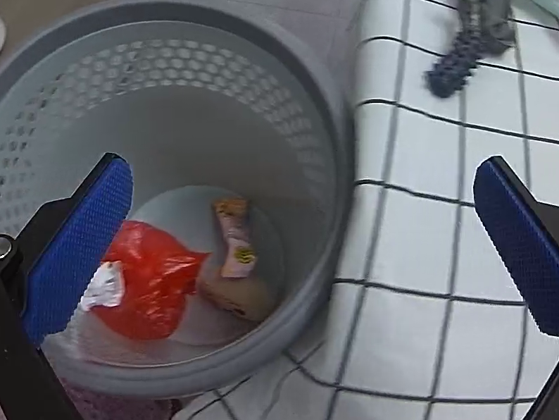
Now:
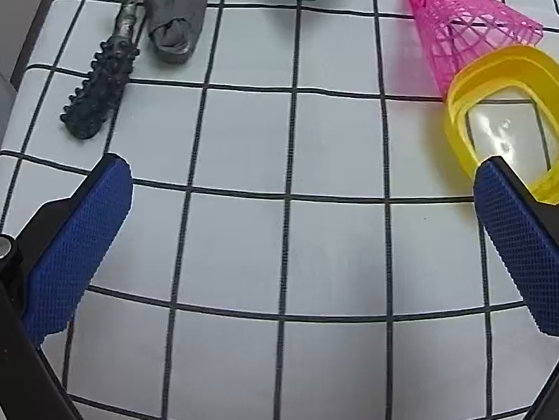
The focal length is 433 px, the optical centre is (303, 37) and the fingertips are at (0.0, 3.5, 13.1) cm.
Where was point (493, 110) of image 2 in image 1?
out of view
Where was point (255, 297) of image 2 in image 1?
out of view
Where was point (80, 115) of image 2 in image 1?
[448, 80]
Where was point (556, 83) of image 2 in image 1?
out of view
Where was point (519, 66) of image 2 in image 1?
out of view
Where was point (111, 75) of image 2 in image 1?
[474, 52]
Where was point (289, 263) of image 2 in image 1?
out of view
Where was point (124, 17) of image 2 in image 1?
[474, 14]
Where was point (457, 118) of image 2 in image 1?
out of view
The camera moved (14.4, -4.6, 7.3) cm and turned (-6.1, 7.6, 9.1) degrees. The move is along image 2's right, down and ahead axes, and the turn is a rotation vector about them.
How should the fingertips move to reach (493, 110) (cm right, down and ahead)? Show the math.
Match in image 1: out of view, so can't triangulate
Estimated depth ≈ 18.4 cm
Right of the camera ≈ 8.8 cm
Down from the camera ≈ 3.4 cm
Offset = (right, down, depth) − fingertips = (8.8, 3.4, 18.4) − (0.0, 3.5, 13.1) = (8.8, -0.1, 5.3) cm
Between the fingers? no
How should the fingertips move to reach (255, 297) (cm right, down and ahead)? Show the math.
Match in image 1: out of view, so can't triangulate
Estimated depth ≈ 13.3 cm
Right of the camera ≈ -1.7 cm
Down from the camera ≈ 9.2 cm
Offset = (right, down, depth) − fingertips = (-1.7, 9.2, 13.3) − (0.0, 3.5, 13.1) = (-1.7, 5.7, 0.2) cm
Between the fingers? no
